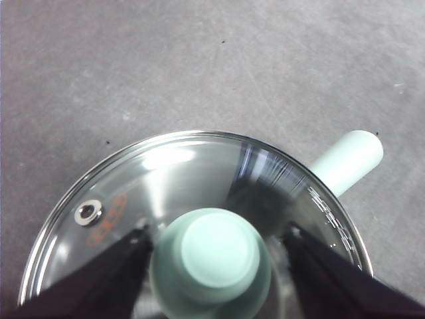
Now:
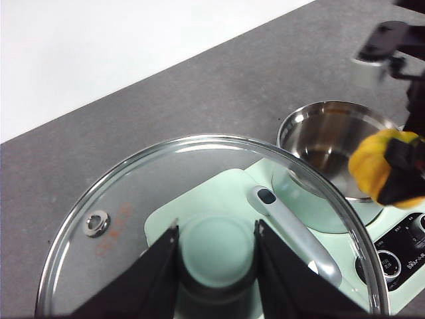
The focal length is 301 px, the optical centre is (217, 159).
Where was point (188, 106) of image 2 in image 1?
out of view
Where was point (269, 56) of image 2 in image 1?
[83, 22]
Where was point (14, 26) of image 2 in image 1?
out of view
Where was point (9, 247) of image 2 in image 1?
out of view
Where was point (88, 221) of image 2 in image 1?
moved
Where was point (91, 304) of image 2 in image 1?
on the gripper
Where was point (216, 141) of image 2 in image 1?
moved
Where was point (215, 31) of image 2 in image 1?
out of view
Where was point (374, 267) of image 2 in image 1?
moved
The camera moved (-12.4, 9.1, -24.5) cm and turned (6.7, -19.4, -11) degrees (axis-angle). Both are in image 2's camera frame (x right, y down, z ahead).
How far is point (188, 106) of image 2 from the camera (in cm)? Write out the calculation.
In image 1: out of view, so can't triangulate
Estimated depth ≈ 63.8 cm
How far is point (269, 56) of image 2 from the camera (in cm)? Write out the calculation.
In image 1: (83, 22)
Lens distortion: small
With the camera's turn undone = (83, 22) rotated by (-6.7, 19.4, 11) degrees = (217, 59)
Shift in x = 217 - 269 = -52 px
Pixels from centre = 217 - 217 = 0 px
Depth = (focal length × move right - pixels from centre × move ahead) / shift = (301 × (-12.4) - 0 × (-24.5)) / (-52) = (-3732.4 - 0) / (-52) = -3732.4 / (-52) = 71.8 cm
